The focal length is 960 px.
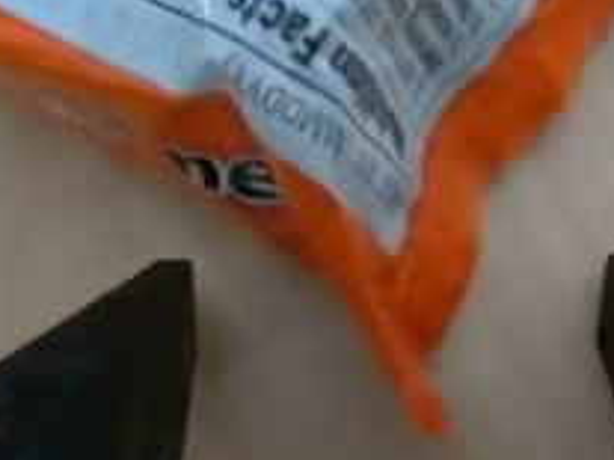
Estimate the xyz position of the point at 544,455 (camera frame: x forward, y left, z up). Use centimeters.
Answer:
(8.7, -2.1, -2.0)

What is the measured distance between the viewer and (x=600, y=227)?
0.090 m

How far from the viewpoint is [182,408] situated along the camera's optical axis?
8.6 centimetres

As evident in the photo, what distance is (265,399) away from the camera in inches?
3.51

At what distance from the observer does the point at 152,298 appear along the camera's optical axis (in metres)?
0.079

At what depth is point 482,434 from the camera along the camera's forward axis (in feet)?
0.286

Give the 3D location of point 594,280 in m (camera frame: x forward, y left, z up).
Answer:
(0.089, -0.026, -0.004)

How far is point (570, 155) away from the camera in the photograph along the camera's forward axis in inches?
3.60

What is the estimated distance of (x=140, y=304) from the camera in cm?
7.7

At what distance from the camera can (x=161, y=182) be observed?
94 millimetres

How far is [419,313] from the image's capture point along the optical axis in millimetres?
86
